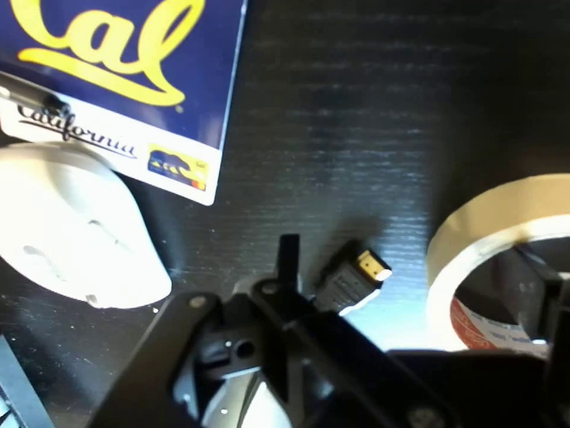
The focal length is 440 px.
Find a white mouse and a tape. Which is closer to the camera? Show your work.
White mouse: at (57, 220), depth ≈ 17.5 cm
Tape: at (561, 199), depth ≈ 15.2 cm
Compare the depths: 15.2 < 17.5
Closer: tape
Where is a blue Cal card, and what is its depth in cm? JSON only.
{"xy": [117, 84], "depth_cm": 16.3}
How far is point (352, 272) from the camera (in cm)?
19.5
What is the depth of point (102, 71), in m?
0.160
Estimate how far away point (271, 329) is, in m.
0.107
